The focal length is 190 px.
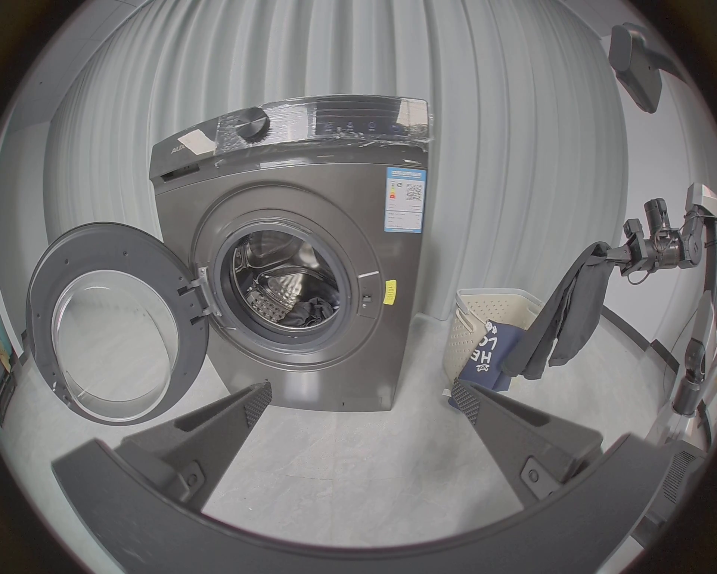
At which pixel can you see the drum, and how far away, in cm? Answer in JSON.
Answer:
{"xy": [273, 287], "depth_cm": 73.1}

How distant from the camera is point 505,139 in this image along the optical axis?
631 mm

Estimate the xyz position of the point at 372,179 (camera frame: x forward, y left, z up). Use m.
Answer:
(0.295, -0.023, 0.176)

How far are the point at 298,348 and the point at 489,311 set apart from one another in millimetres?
774

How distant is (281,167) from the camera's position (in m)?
0.28

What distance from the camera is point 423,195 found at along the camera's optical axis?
1.004ft

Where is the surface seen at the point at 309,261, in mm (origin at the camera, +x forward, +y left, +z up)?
(672, 172, 90)

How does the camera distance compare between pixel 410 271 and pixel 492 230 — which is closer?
pixel 410 271

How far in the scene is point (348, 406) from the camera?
57.5 centimetres

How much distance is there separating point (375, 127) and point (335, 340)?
43.7 centimetres

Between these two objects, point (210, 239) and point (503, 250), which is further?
point (503, 250)

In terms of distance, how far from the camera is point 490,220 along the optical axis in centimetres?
83.2

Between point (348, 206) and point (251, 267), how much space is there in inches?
21.54

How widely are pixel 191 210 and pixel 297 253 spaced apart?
37.3 cm

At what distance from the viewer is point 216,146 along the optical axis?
9.90 inches

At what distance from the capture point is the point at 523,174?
72.7 cm

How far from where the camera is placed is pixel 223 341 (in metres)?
0.46

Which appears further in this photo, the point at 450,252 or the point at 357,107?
the point at 450,252
